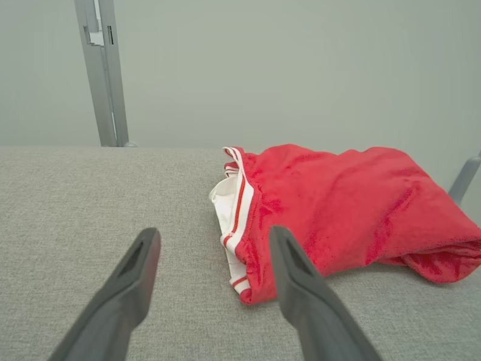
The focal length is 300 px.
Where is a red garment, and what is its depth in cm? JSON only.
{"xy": [365, 210], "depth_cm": 25.0}
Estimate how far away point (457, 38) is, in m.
0.595
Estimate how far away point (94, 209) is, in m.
0.308
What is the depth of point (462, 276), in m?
0.250
